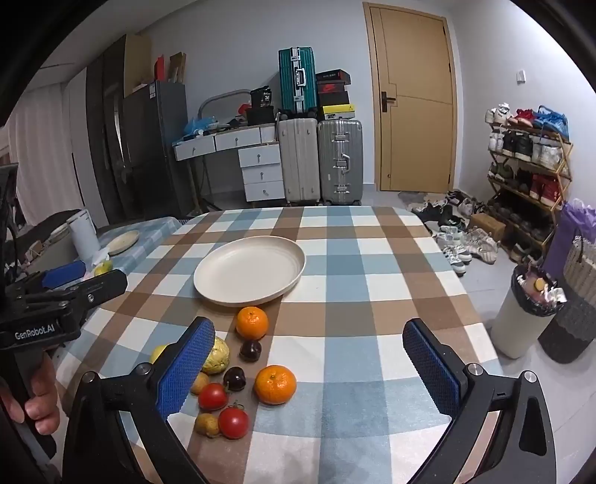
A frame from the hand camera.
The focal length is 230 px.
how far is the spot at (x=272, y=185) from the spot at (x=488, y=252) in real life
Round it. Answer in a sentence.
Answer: My estimate is 6ft.
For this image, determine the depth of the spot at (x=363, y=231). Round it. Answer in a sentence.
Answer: It's 2ft away.
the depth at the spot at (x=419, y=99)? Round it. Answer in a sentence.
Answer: It's 6ft away.
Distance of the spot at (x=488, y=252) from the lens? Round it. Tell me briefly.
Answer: 4ft or so.
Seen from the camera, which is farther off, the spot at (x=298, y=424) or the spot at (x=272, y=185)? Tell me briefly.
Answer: The spot at (x=272, y=185), by depth.
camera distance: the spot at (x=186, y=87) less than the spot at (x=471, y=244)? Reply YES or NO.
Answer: NO
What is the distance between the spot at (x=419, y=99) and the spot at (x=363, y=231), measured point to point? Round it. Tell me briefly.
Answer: Roughly 8ft in a straight line.
